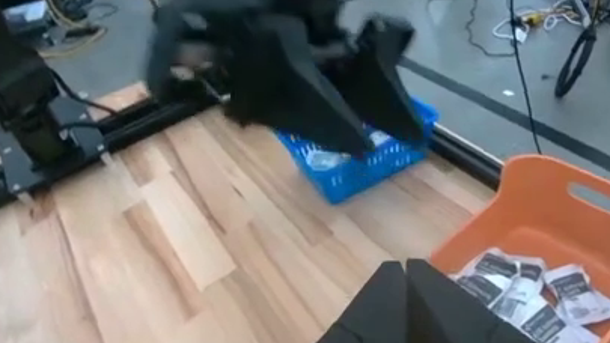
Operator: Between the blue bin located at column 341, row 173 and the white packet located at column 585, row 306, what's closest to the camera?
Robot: white packet
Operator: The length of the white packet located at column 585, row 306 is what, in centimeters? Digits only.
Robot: 5.4
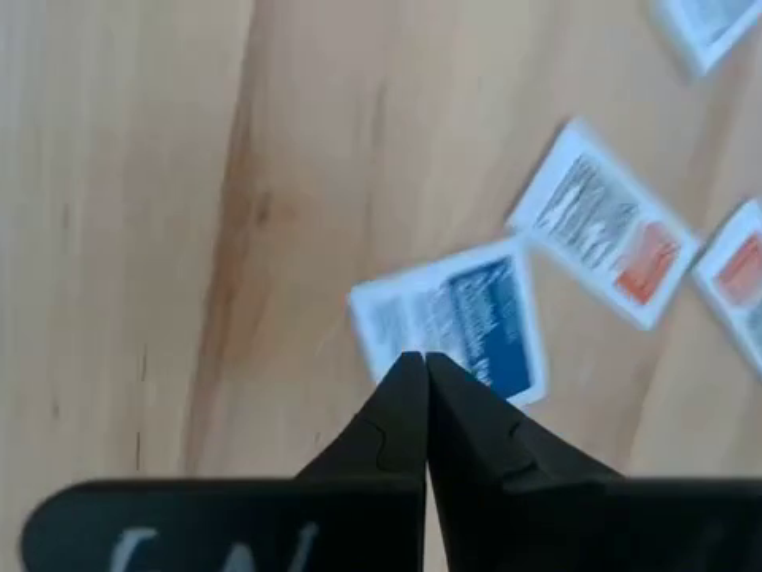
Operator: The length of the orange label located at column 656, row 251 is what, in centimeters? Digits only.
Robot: 2.2
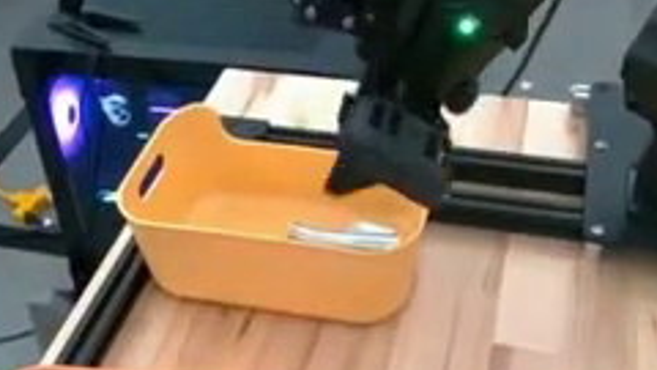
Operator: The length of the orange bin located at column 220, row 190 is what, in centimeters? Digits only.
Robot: 20.6
